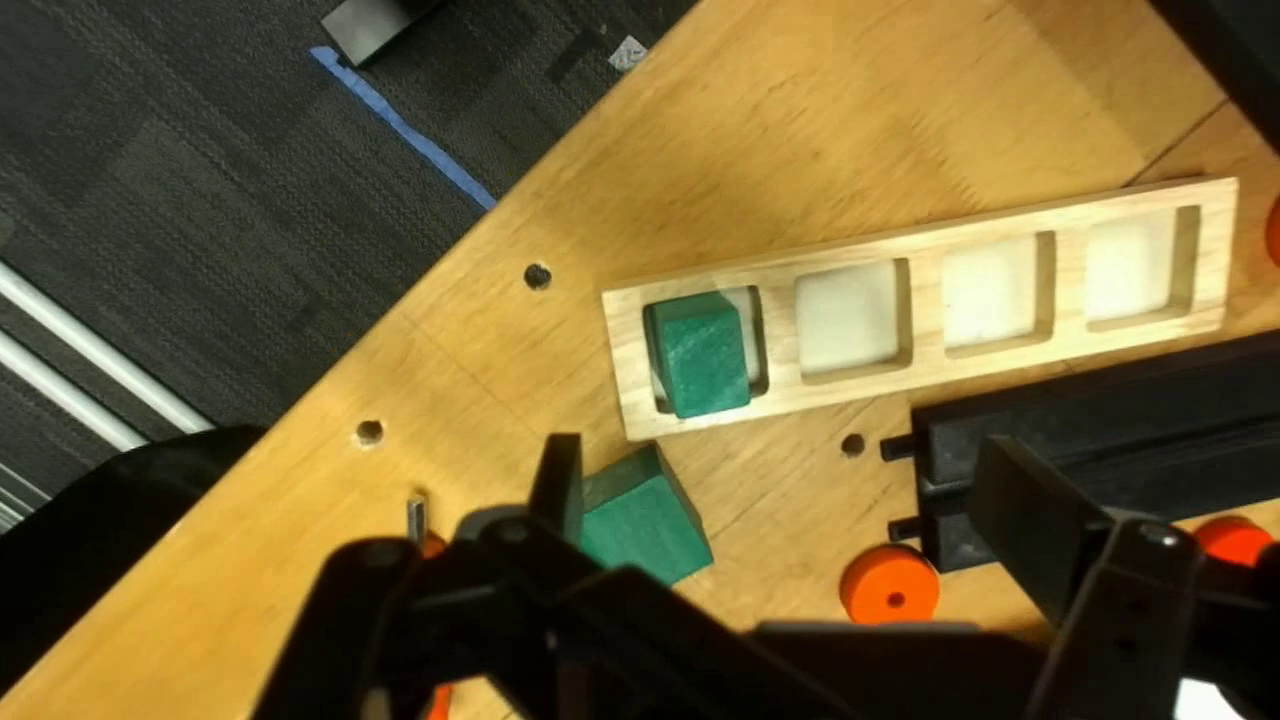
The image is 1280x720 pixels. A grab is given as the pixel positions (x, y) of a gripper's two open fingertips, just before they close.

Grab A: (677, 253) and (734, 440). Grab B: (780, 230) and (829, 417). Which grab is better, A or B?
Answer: A

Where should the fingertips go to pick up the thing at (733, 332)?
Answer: [[627, 369], [768, 338]]

